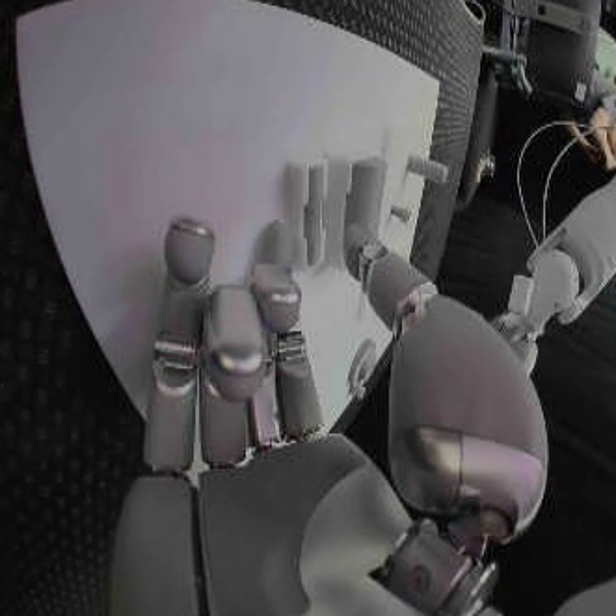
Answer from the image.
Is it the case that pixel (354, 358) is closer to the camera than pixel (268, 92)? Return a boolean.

false

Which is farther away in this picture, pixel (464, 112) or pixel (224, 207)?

pixel (464, 112)

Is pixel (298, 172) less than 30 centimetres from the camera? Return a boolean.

true

